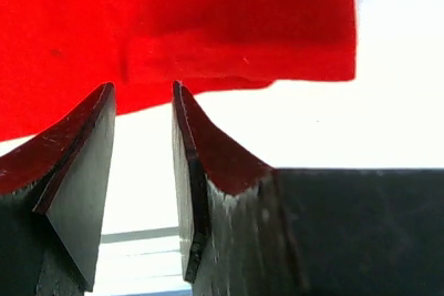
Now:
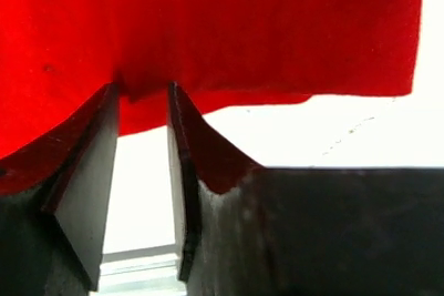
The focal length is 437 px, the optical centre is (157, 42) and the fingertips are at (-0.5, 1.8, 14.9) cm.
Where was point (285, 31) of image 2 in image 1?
[243, 24]
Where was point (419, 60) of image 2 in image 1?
[358, 51]
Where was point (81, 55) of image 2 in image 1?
[80, 44]
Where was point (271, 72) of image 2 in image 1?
[236, 59]
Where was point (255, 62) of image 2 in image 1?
[221, 51]
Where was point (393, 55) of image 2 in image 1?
[335, 45]
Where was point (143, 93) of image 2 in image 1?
[134, 79]
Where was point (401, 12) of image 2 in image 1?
[336, 8]
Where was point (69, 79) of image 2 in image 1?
[73, 62]
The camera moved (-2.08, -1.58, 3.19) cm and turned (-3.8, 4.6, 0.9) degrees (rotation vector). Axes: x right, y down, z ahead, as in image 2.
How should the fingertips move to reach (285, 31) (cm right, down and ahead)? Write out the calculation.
Same point in image 1: (243, 24)
Lens distortion: small
With the camera's turn undone = (243, 24) rotated by (3.8, -4.6, -0.9) degrees = (207, -6)
Parallax in x = 207 - 285 = -78 px
Pixels from centre = 207 - 157 = 50 px
Depth = (focal length * move right - pixels from centre * move ahead) / parallax = (437 * (-2.08) - 50 * 3.19) / (-78) = (-908.96 - 159.5) / (-78) = -1068.46 / (-78) = 13.7 cm
Right of the camera = (x - centre x) * depth / focal length = (285 - 157) * 13.7 / 437 = 4.0 cm
Down from the camera = (y - centre y) * depth / focal length = (31 - 42) * 13.7 / 437 = -0.3 cm
Offset = (right, down, depth) - fingertips = (4.0, -0.3, 13.7) - (-0.5, 1.8, 14.9) = (4.5, -2.1, -1.2) cm
Between the fingers? no
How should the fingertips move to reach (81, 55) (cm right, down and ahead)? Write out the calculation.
Same point in image 1: (80, 44)
Lens distortion: small
With the camera's turn undone = (80, 44) rotated by (3.8, -4.6, -0.9) degrees = (43, 16)
Parallax in y = 16 - 55 = -39 px
Pixels from centre = 16 - 42 = -26 px
Depth = (focal length * move down - pixels from centre * move ahead) / parallax = (437 * (-1.58) - (-26) * 3.19) / (-39) = (-690.46 - (-82.94)) / (-39) = -607.52 / (-39) = 15.6 cm
Right of the camera = (x - centre x) * depth / focal length = (81 - 157) * 15.6 / 437 = -2.7 cm
Down from the camera = (y - centre y) * depth / focal length = (55 - 42) * 15.6 / 437 = 0.5 cm
Offset = (right, down, depth) - fingertips = (-2.7, 0.5, 15.6) - (-0.5, 1.8, 14.9) = (-2.2, -1.3, 0.7) cm
Between the fingers? maybe
